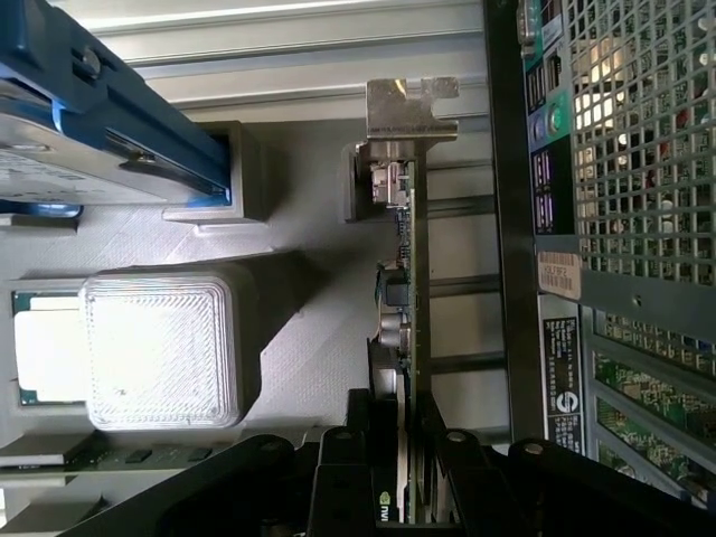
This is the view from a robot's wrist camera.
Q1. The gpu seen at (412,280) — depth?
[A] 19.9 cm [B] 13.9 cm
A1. B

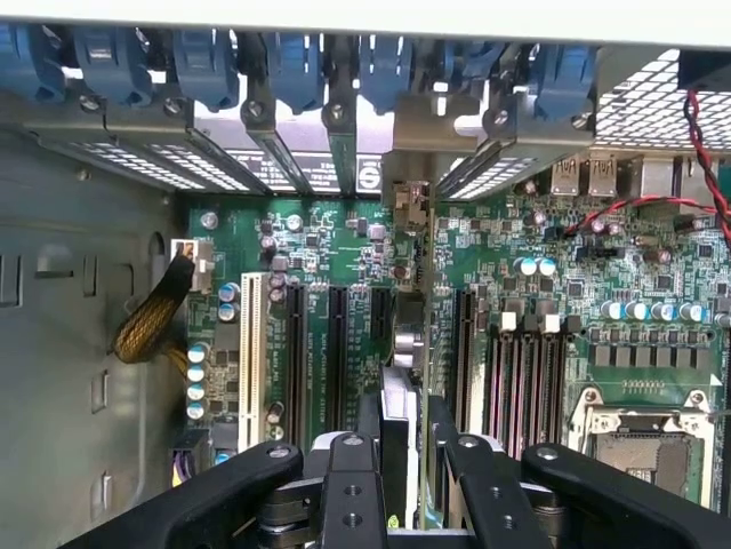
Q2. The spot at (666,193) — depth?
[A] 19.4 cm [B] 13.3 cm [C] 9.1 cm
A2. A

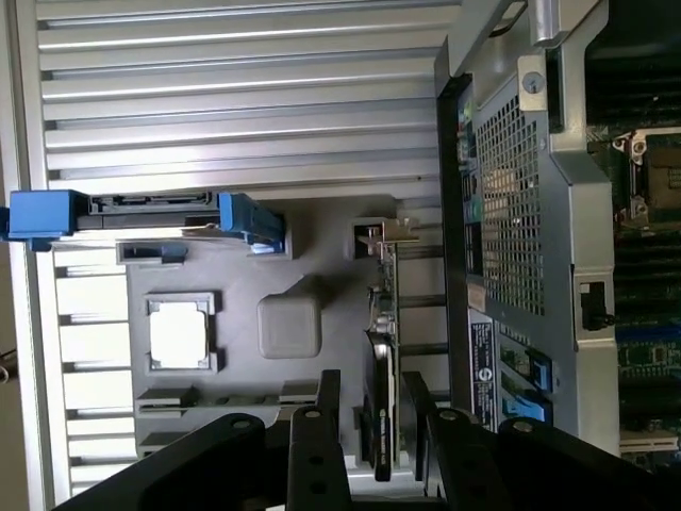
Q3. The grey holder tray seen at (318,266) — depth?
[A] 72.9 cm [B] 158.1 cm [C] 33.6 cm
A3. C

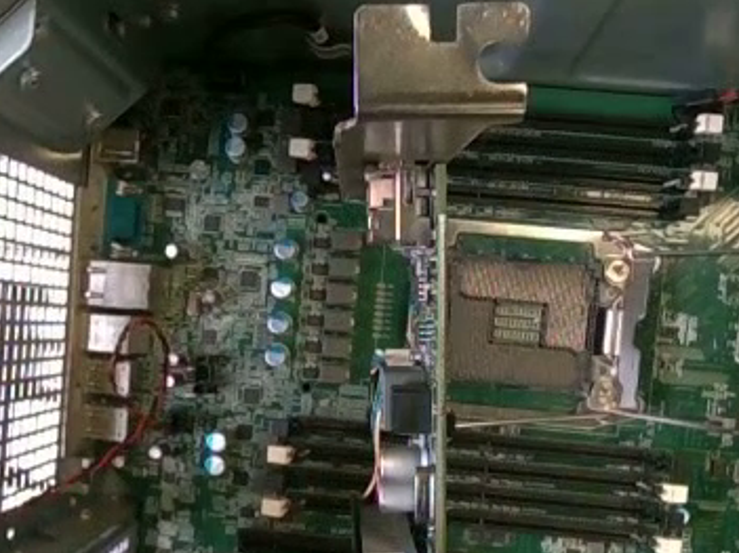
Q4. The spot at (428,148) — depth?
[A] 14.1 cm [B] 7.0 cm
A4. A

